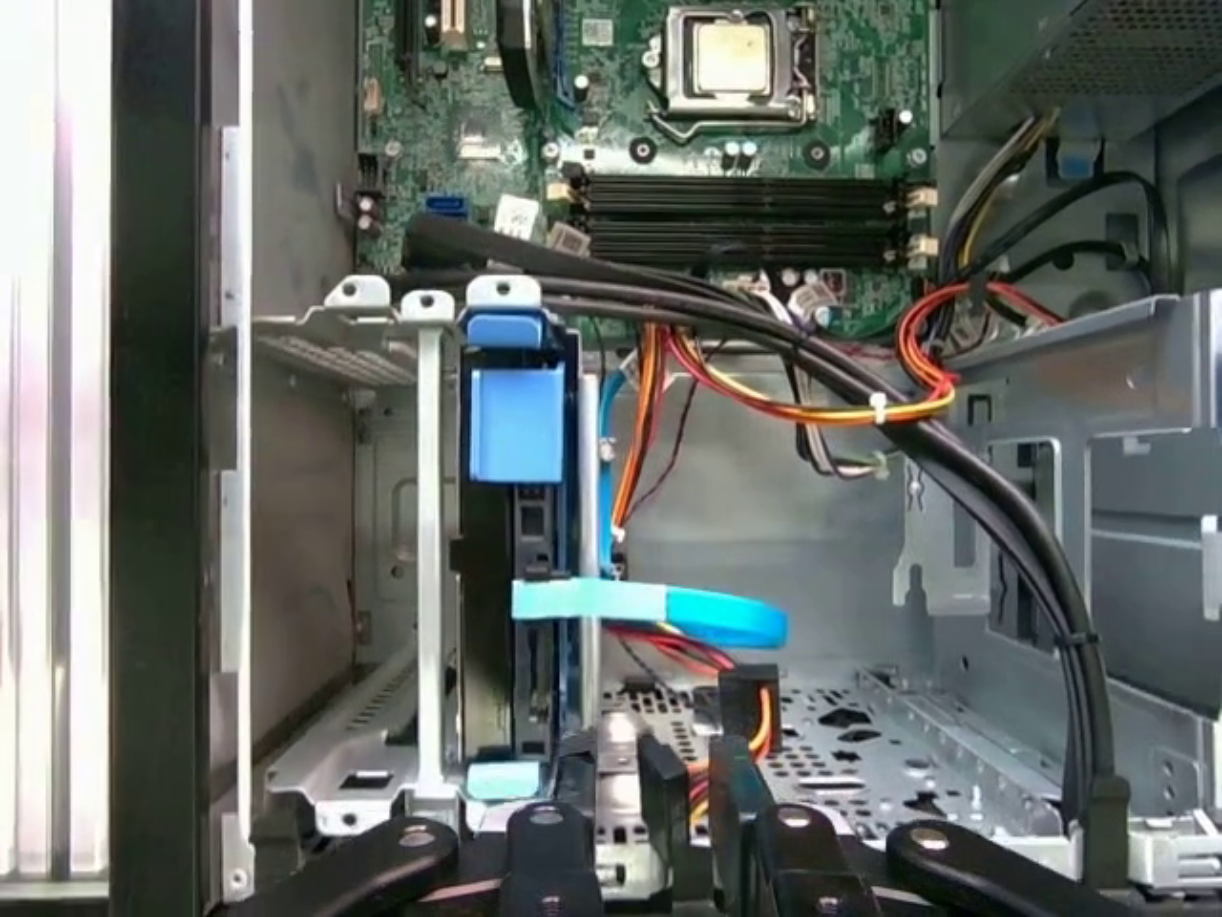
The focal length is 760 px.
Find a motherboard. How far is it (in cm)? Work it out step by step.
Position in the image: (694, 138)
Opposite edges: (359, 170), (930, 170)
Size in the image = 930 - 359 = 571 px
Real size ~ 24.2 cm
Depth = focal length * real size / size in the image = 760 * 24.2 / 571 = 32.2 cm
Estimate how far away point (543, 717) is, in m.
0.183
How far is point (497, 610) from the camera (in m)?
0.182
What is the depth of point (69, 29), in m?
0.331
